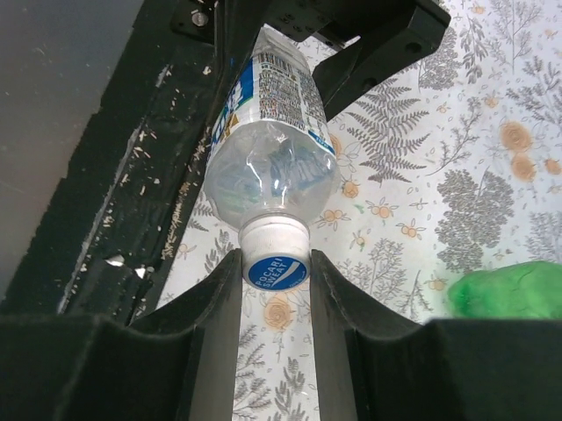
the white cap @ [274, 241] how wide 2.8 centimeters
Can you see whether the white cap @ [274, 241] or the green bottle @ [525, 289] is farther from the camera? The green bottle
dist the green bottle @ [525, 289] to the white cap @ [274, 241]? 22.0 centimeters
